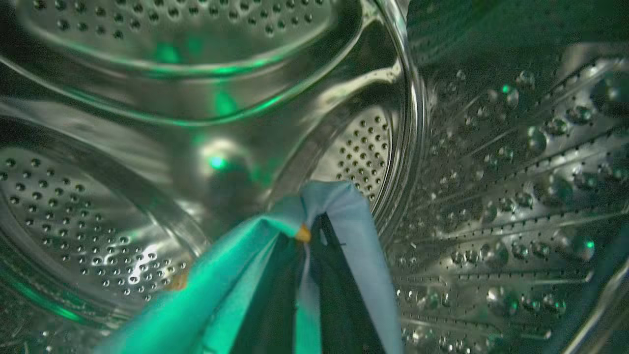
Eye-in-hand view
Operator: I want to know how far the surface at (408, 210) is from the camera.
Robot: ~29.5 centimetres.
